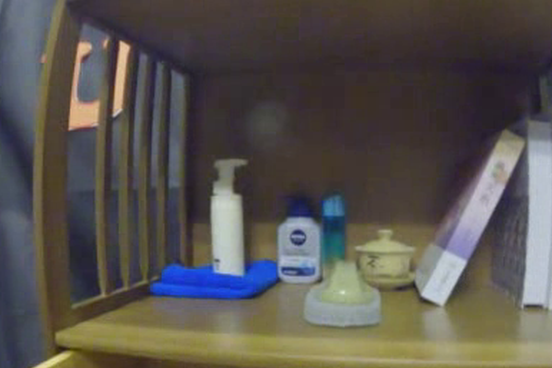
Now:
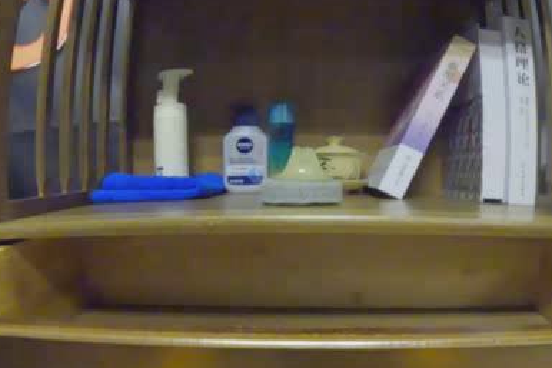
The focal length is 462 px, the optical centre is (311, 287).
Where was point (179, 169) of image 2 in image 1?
[235, 263]
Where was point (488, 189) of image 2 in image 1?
[530, 294]
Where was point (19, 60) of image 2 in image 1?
[82, 116]
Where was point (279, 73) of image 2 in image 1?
[332, 155]
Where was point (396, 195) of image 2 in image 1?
[439, 302]
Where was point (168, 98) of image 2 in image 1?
[223, 188]
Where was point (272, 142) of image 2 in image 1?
[324, 234]
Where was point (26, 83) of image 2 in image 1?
[90, 141]
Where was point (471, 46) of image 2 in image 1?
[519, 142]
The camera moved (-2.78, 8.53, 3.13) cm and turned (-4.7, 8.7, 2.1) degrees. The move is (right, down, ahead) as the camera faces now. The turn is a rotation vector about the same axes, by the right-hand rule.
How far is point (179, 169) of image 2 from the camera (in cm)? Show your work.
Same point in image 1: (235, 263)
Lens distortion: too large to triangulate
Depth ≈ 56.3 cm
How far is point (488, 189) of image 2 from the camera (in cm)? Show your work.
Same point in image 1: (530, 294)
Lens distortion: too large to triangulate
Depth ≈ 48.3 cm
